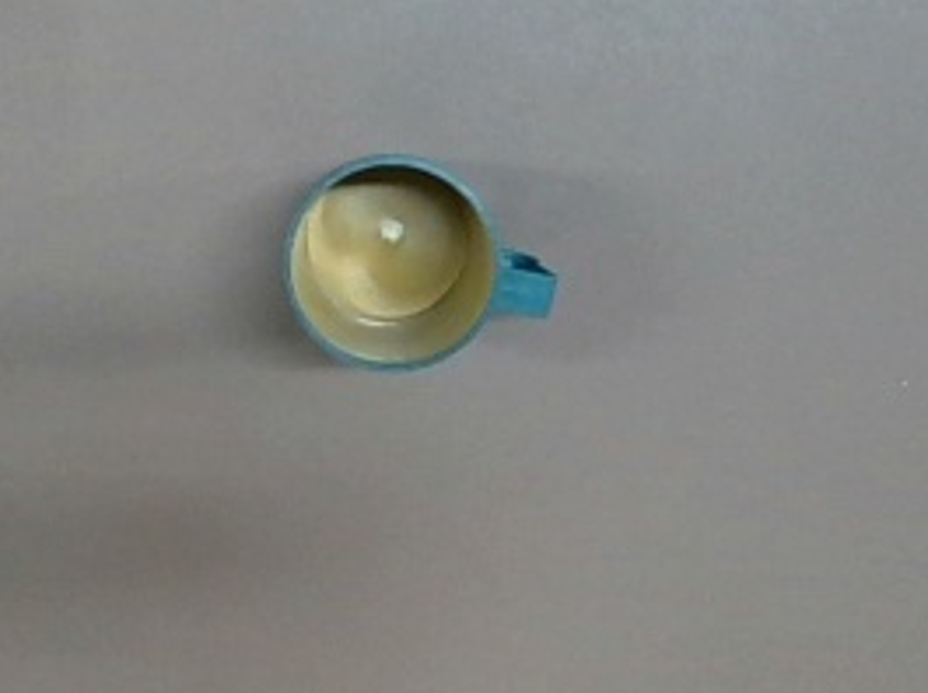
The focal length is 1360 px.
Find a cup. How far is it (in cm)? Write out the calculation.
Pixel: (397, 260)
Endpoints: (316, 184), (466, 341)
Apparent size = √((466 − 316)² + (341 − 184)²) = 217 px
True size ≈ 9.4 cm
Distance from the camera = focal length × true size ÷ apparent size = 1360 × 9.4 ÷ 217 = 58.9 cm
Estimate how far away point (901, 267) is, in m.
0.604
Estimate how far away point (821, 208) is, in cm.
60.0
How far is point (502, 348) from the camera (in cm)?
61.8
